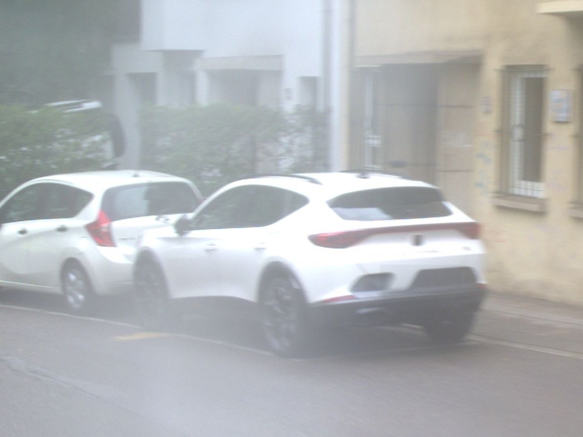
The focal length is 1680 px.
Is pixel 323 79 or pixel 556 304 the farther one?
pixel 323 79

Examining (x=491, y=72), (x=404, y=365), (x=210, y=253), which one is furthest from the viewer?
(x=491, y=72)

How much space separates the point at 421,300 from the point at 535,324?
213 centimetres

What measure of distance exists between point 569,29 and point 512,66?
1.32 meters

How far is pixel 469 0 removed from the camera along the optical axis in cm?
1885

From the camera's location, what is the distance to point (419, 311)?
13597 mm

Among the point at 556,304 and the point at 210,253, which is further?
the point at 556,304

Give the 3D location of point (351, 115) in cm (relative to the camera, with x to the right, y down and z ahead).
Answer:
(79, -135, 2202)

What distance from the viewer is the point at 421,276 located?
1363 centimetres

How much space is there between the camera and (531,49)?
1753cm

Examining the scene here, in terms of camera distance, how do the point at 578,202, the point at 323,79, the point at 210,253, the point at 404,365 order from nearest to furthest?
the point at 404,365 → the point at 210,253 → the point at 578,202 → the point at 323,79

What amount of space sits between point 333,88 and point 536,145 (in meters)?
5.26

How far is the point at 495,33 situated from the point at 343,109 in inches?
165

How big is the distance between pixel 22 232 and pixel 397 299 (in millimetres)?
7306

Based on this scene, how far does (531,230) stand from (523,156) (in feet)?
2.80

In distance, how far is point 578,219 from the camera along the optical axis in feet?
54.7

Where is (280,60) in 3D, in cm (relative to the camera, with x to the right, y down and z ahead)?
(-16, -223, 2387)

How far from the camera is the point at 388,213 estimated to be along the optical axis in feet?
44.8

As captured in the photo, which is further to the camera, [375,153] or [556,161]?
[375,153]

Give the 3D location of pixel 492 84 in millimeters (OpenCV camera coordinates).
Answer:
(2207, -1462, 18393)

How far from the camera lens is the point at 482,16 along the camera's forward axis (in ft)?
61.0

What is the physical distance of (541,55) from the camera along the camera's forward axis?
57.0ft

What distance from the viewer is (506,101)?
18088 millimetres
